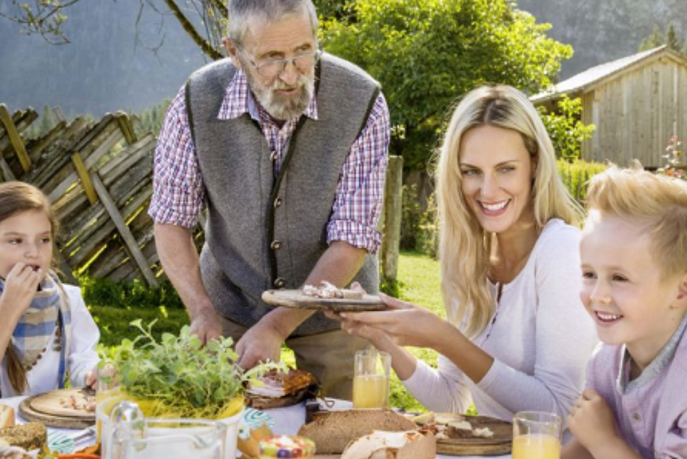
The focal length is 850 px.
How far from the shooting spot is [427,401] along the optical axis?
2.91 meters

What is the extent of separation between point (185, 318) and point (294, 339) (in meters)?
5.46

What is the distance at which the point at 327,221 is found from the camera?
365cm

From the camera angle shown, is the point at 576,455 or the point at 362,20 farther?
the point at 362,20

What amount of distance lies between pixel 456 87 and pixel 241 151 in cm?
1648

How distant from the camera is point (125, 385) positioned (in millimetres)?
1717

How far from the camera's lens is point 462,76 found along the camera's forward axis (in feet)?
64.1

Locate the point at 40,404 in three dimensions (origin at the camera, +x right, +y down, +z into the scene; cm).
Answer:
(-92, 53, 265)

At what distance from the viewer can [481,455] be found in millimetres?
2214

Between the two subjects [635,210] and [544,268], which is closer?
[635,210]

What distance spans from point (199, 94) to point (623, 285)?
2190 mm

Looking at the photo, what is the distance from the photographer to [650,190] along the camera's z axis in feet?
6.62

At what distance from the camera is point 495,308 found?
2.99 meters

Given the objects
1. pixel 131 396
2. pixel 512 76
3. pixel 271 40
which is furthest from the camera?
pixel 512 76

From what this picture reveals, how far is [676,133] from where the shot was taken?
30.4 meters

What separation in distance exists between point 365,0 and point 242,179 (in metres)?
18.1

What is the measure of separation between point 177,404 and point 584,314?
1.47 meters

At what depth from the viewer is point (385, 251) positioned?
11.6 metres

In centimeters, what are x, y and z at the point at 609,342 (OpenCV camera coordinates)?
(65, 28, 205)

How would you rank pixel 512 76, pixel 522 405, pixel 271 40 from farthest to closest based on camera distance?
1. pixel 512 76
2. pixel 271 40
3. pixel 522 405

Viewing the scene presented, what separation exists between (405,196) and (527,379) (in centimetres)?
1775

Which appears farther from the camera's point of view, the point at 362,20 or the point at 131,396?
the point at 362,20

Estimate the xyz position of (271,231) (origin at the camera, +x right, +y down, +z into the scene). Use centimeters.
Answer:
(-30, 1, 359)
